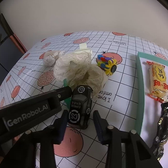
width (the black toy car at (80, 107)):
3.2 cm
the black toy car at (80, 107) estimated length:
7.0 cm
